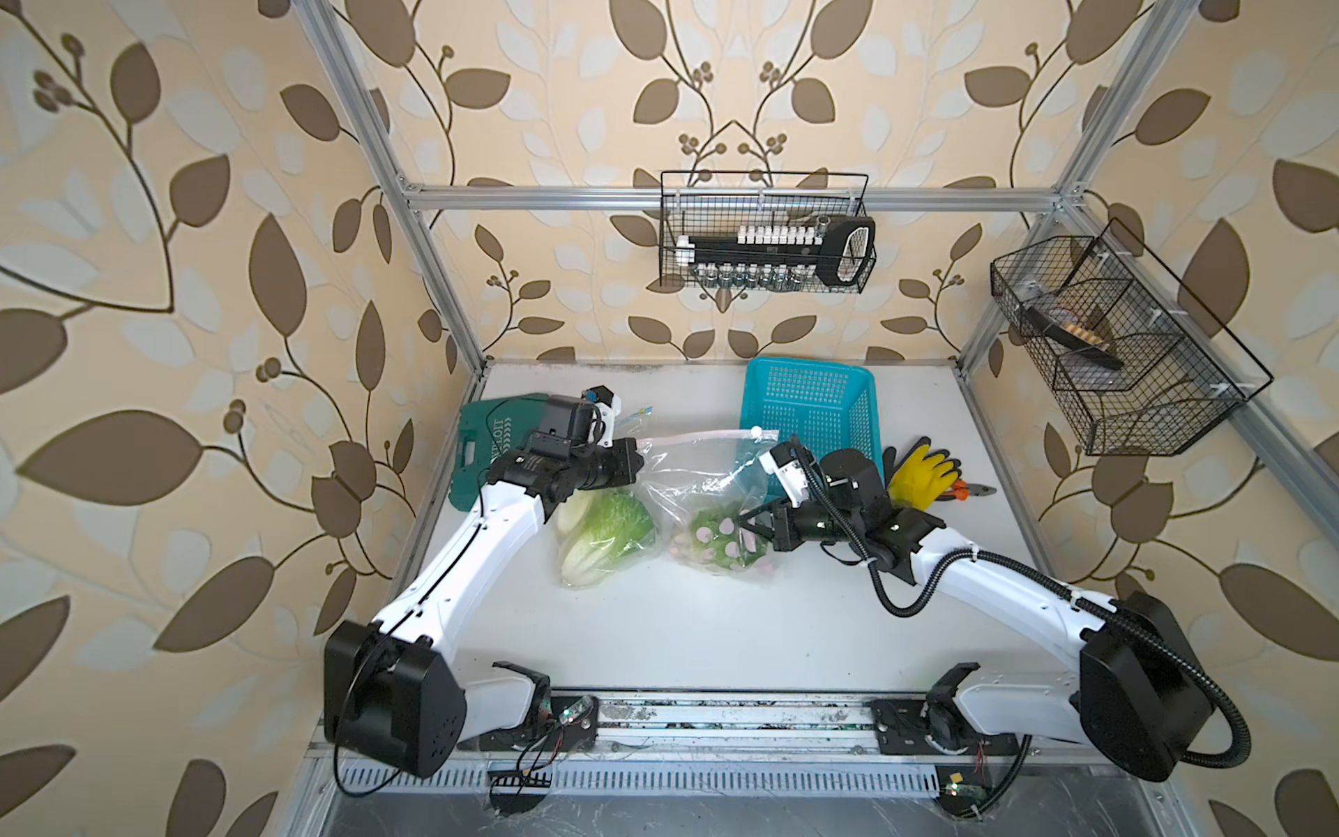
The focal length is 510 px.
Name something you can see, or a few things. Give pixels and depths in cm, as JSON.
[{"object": "socket set black holder", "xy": [839, 250], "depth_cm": 84.9}, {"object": "dark tool in right basket", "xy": [1034, 318], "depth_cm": 77.3}]
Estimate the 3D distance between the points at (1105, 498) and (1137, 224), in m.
0.441
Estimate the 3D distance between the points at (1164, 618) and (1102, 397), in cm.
55.5
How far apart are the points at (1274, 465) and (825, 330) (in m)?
0.750
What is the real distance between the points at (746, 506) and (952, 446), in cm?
55.2
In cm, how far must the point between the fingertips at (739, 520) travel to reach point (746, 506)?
2.7
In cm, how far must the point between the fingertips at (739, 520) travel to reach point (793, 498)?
11.1
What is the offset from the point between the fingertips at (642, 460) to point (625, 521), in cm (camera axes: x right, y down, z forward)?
-3.2, 10.5, 3.9
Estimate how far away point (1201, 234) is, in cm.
68.5
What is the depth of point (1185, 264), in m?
0.711
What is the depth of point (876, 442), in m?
0.958
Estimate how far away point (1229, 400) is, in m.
0.613
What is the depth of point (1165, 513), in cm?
74.2
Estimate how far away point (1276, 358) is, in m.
0.597
